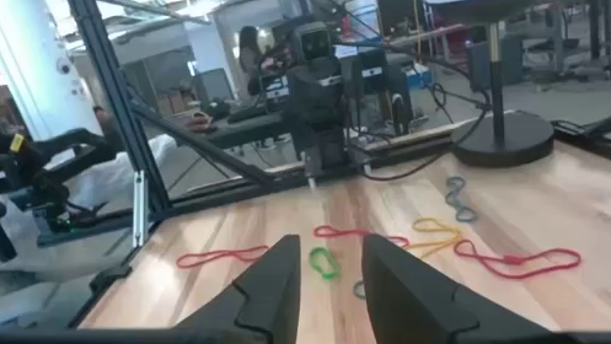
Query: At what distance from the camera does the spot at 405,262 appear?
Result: 87 mm.
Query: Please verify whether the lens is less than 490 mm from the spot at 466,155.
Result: No.
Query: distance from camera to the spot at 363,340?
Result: 344 mm.
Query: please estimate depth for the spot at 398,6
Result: 4278 mm.
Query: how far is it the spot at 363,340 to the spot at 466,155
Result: 415 mm.
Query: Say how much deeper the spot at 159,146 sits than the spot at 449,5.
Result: 260 mm.
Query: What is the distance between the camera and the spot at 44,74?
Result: 3552 mm.
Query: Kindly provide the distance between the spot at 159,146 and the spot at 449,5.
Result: 600 mm.
